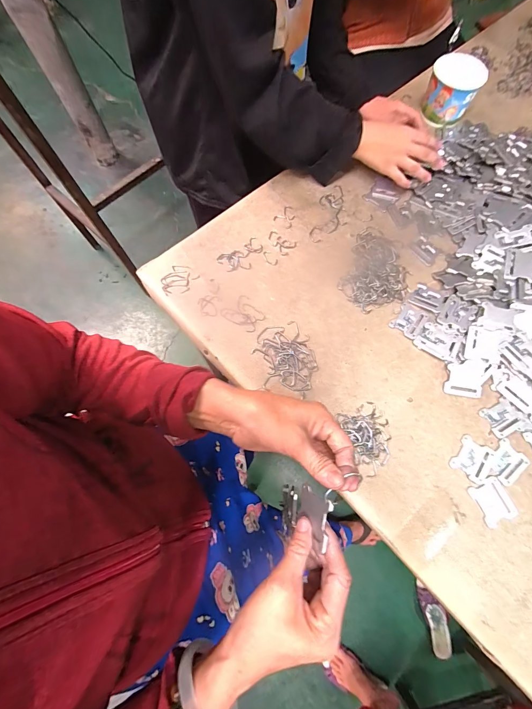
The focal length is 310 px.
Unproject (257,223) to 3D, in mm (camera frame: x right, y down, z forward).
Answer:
(-13, -221, 527)

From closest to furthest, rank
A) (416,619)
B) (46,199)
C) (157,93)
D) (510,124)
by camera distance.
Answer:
1. (157,93)
2. (510,124)
3. (416,619)
4. (46,199)

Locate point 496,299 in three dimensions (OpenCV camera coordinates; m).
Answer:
(0.346, -0.081, 0.448)

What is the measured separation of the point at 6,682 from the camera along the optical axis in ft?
0.535

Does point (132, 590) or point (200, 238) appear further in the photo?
point (200, 238)

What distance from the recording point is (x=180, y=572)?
13.09 inches

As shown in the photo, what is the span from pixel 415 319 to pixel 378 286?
7.6 cm

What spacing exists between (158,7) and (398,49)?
2.327ft

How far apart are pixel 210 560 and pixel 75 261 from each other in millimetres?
1497

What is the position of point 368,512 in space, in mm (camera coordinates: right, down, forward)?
(130, 200, 379)

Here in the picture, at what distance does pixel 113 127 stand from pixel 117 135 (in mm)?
42

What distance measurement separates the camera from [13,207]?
1576mm

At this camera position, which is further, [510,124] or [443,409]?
[510,124]

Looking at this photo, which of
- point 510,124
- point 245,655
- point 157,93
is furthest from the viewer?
point 510,124

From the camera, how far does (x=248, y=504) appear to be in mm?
518

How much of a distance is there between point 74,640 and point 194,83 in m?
0.630

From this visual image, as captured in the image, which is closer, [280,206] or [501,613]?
[501,613]

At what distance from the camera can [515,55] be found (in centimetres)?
69.5

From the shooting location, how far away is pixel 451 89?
552 mm

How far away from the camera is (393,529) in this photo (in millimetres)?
370

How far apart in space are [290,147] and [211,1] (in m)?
0.170

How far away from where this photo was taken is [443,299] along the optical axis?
472mm

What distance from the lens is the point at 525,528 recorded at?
371mm
